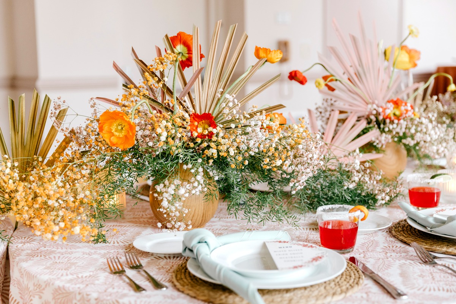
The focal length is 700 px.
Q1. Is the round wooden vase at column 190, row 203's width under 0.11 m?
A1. nope

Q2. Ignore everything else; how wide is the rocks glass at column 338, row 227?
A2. 0.08 m

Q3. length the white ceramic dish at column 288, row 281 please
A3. 0.25 m

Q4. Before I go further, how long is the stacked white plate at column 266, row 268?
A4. 0.27 m

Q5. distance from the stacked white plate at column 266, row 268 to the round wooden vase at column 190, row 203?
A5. 0.29 m

